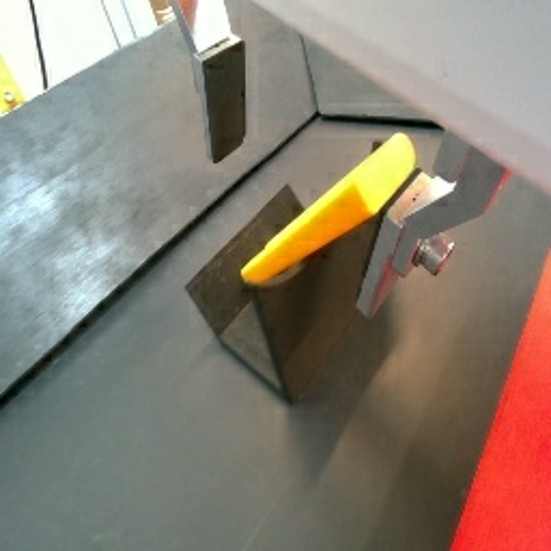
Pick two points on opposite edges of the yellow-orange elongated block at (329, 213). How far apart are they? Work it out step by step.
Physical size ~ 1.9 cm
Endpoints: (319, 201), (346, 232)
Apparent size = sqrt((346 - 319)**2 + (232 - 201)**2) = 41 px
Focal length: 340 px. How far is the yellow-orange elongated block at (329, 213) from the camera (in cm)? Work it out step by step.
Distance = focal length * physical size / apparent size = 340 * 1.9 / 41 = 15.8 cm
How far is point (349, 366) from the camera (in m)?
0.216
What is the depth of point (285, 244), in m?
0.207
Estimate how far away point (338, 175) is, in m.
0.371
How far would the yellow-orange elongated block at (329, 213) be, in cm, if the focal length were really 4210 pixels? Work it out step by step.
Distance = focal length * physical size / apparent size = 4210 * 1.9 / 41 = 195.1 cm
